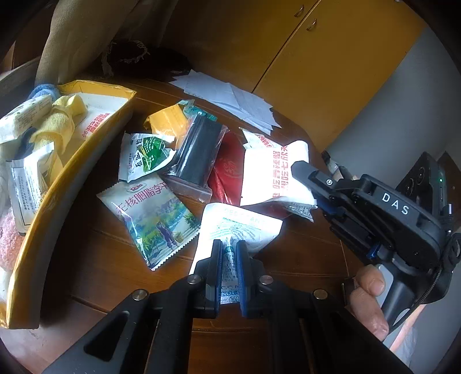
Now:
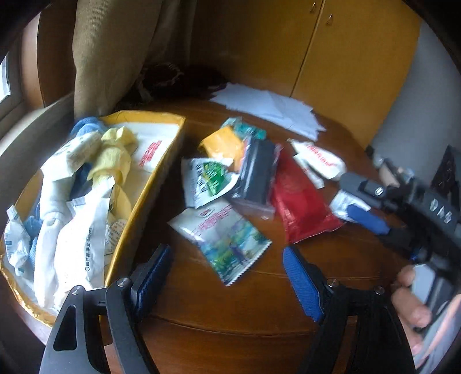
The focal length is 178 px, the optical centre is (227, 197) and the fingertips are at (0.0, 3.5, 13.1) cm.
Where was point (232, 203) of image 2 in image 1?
[166, 181]
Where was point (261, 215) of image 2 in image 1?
[197, 198]
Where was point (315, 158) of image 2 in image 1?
[265, 147]
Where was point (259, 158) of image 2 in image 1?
[201, 137]
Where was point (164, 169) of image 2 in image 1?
[101, 140]
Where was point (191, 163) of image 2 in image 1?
[132, 138]
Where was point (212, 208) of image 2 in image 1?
[144, 183]
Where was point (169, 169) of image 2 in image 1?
[110, 141]
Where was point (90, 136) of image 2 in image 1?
[42, 99]
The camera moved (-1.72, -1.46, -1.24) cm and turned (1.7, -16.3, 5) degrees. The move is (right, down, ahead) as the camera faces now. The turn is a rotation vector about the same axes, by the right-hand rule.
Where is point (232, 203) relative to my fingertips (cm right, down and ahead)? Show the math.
In image 1: (166, 181)
Lens distortion: too large to triangulate
Depth ≈ 20.4 cm
Right of the camera = (x - centre x) · depth / focal length = (232 - 227) · 20.4 / 178 = 0.6 cm
Down from the camera = (y - centre y) · depth / focal length = (203 - 197) · 20.4 / 178 = 0.7 cm
From the fingertips = (right, down, depth) - fingertips = (0.6, 0.7, 20.4) - (0.0, 3.5, 13.1) = (0.6, -2.8, 7.3) cm
Between the fingers? no
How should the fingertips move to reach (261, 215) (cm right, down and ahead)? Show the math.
In image 1: (197, 198)
Lens distortion: small
Corrected for the turn = (197, 198) rotated by (-1.7, 16.3, -5) degrees = (248, 204)
Shift in x = 248 - 261 = -13 px
Pixels from centre = 248 - 227 = 21 px
Depth = (focal length · move right - pixels from centre · move ahead) / shift = (178 · (-1.72) - 21 · (-1.24)) / (-13) = (-306.16 - (-26.04)) / (-13) = -280.12 / (-13) = 21.5 cm
Right of the camera = (x - centre x) · depth / focal length = (261 - 227) · 21.5 / 178 = 4.1 cm
Down from the camera = (y - centre y) · depth / focal length = (215 - 197) · 21.5 / 178 = 2.2 cm
From the fingertips = (right, down, depth) - fingertips = (4.1, 2.2, 21.5) - (0.0, 3.5, 13.1) = (4.1, -1.3, 8.4) cm
Between the fingers? no
